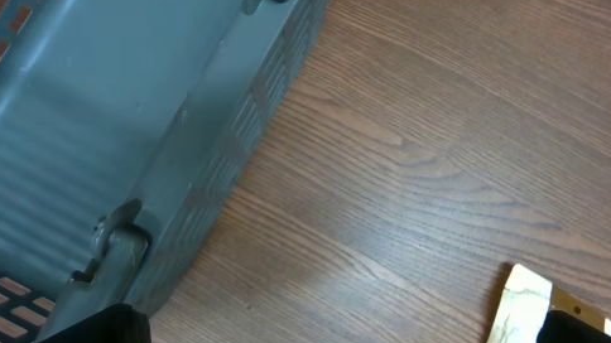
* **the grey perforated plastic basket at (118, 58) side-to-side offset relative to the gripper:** 21.4 centimetres left
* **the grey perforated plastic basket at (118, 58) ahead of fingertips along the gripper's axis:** 33.4 centimetres
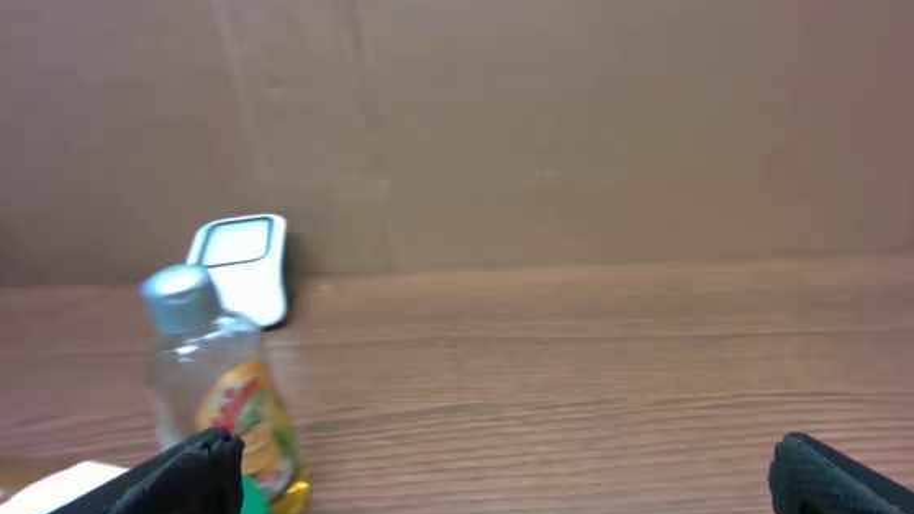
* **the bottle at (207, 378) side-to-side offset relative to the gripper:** 15.7 centimetres left
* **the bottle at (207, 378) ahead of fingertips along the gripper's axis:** 14.4 centimetres
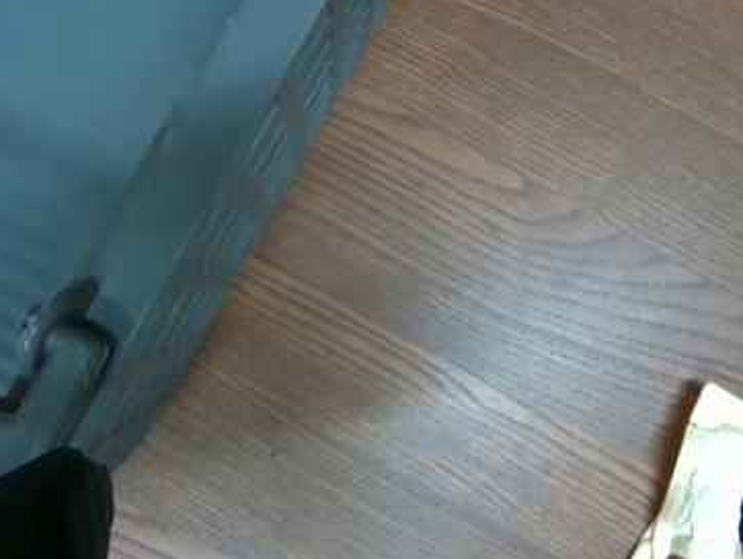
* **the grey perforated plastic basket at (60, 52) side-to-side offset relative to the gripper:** 21.3 centimetres left
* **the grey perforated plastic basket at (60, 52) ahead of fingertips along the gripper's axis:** 33.3 centimetres
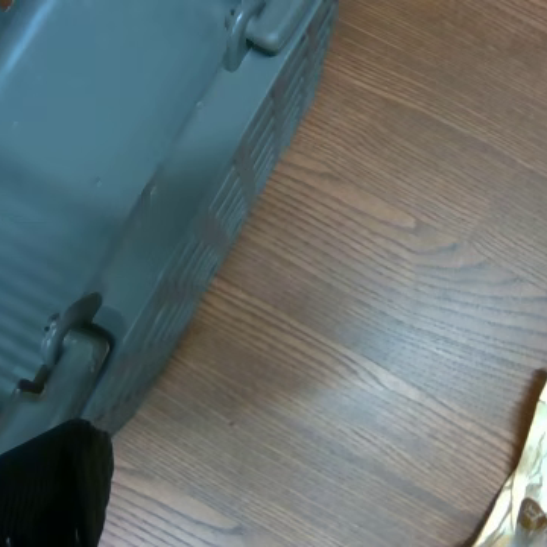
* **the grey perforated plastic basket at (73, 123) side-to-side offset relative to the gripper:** 21.3 centimetres left
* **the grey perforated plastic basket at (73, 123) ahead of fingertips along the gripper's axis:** 33.4 centimetres
